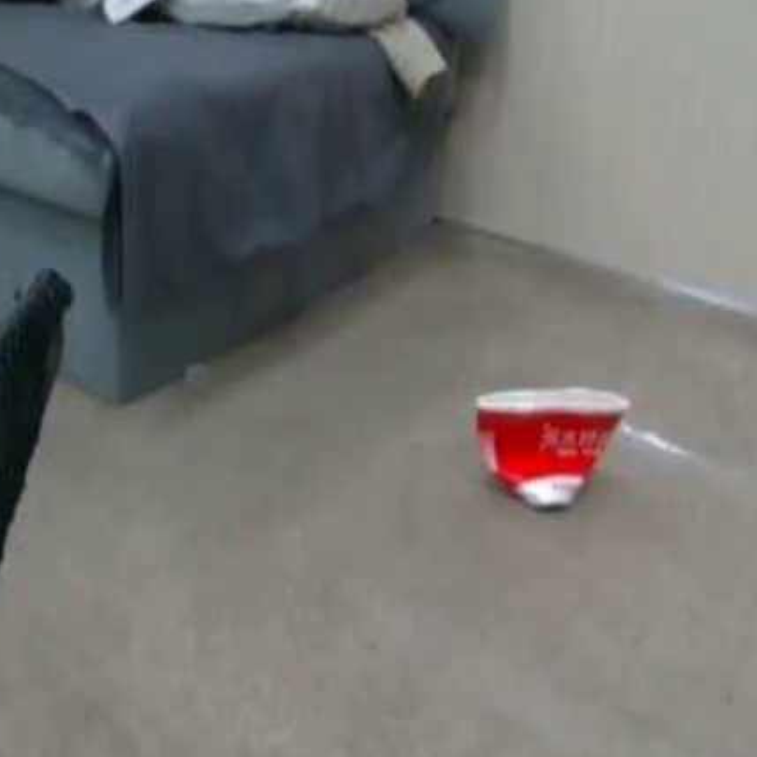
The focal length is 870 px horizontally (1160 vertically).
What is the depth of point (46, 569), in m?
0.770
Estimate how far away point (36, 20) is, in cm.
111.1
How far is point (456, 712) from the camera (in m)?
0.662
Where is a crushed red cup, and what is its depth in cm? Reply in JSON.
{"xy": [546, 438], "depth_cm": 88.0}
